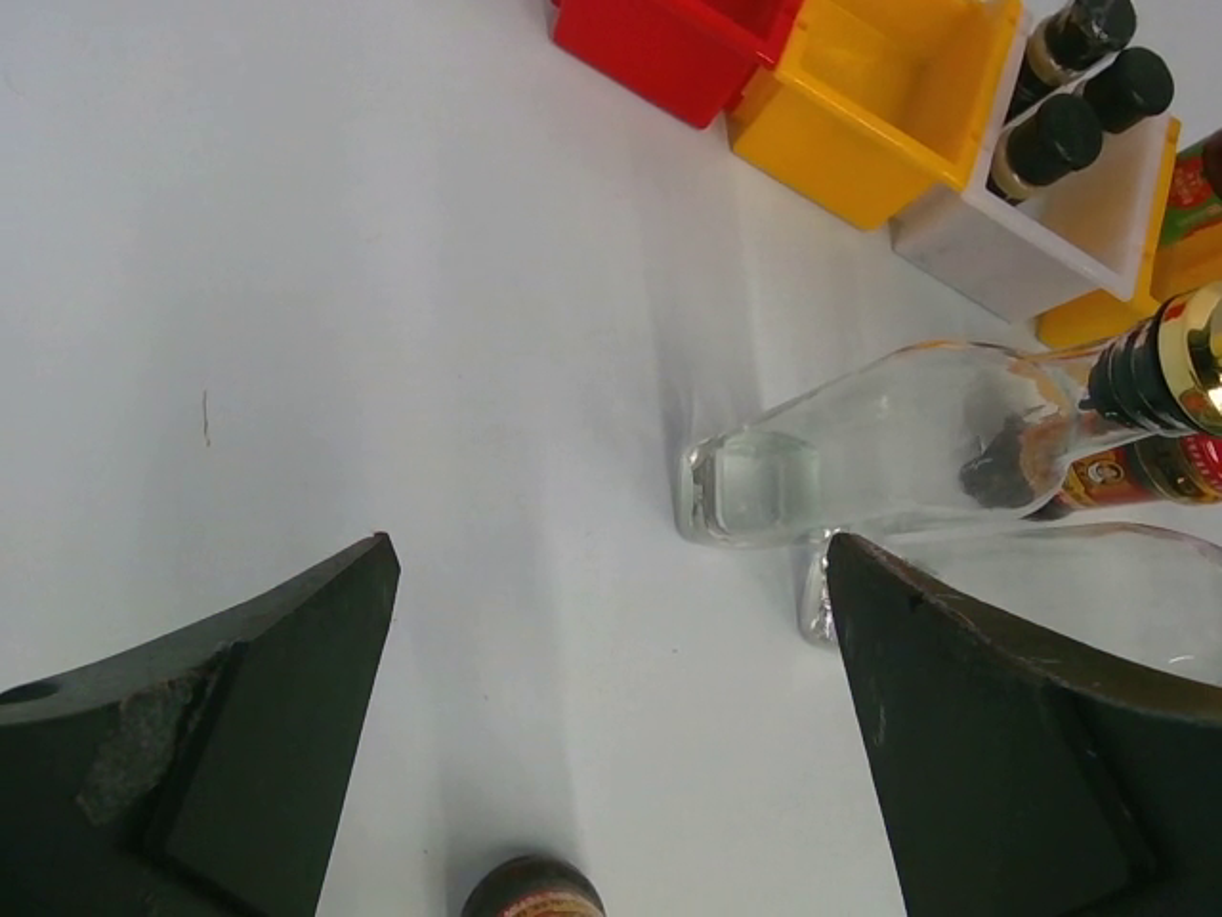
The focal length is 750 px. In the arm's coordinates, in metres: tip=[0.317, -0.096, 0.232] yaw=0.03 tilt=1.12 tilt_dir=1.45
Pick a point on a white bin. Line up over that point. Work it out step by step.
White bin: pixel (1024, 258)
Going straight down, the gripper lands at: (477, 598)
Offset right in the picture ~ 0.298 m
Offset up in the picture ~ 0.189 m
Picture right, in the arm's axes = (cos(yaw), sin(yaw)) = (cos(0.03), sin(0.03)) = (1.000, 0.030)
Picture up, in the arm's axes = (-sin(yaw), cos(yaw)) = (-0.030, 1.000)
Move = offset right * picture right + offset up * picture up = 0.298 * (1.000, 0.030) + 0.189 * (-0.030, 1.000) = (0.292, 0.198) m
Target = tip + move = (0.317, -0.096) + (0.292, 0.198) = (0.609, 0.102) m
Length of the move = sqrt(0.292**2 + 0.198**2) = 0.353 m
Lined up to begin with (within 0.02 m)? 0.353 >= 0.02, so no
